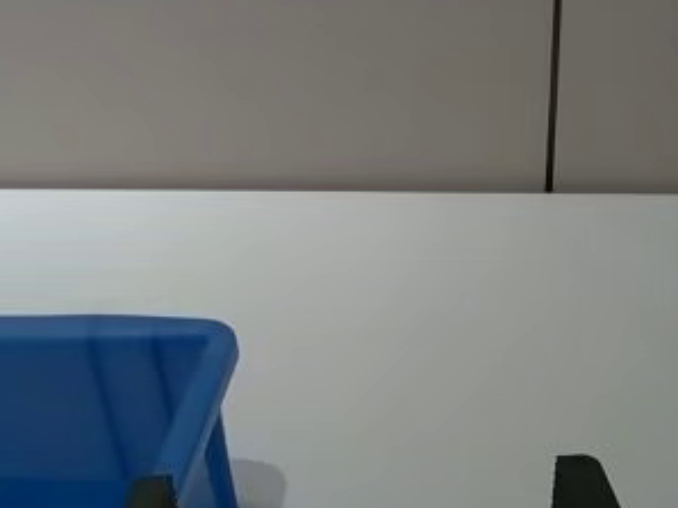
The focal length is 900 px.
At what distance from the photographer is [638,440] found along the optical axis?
348 mm

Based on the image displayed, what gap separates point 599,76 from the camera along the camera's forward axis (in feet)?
1.62

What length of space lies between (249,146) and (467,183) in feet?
0.44

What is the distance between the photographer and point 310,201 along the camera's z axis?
535 mm

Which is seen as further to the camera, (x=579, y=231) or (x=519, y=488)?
(x=579, y=231)

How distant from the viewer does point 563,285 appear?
1.452 ft

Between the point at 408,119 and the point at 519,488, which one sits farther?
the point at 408,119

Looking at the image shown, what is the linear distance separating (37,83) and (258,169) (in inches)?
5.75

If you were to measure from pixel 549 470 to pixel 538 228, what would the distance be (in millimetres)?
180

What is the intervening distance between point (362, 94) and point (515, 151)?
9.5 cm

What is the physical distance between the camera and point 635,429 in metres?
0.35

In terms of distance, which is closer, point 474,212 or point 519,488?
point 519,488

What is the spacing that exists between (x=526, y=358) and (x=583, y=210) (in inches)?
5.41

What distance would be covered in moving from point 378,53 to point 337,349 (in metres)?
0.19

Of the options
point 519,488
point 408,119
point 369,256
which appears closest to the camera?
point 519,488

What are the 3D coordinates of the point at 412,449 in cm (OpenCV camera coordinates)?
(2.9, 7.7, 35.3)

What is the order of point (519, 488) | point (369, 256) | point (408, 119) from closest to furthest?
1. point (519, 488)
2. point (369, 256)
3. point (408, 119)

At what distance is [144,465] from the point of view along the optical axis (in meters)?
0.33

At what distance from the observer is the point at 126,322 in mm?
311

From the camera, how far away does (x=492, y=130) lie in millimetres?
522

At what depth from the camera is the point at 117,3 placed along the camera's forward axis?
1.707 feet

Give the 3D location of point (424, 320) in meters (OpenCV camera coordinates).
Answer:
(0.041, 0.031, 0.427)

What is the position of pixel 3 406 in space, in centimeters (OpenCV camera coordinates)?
(-12.3, 5.6, 32.7)
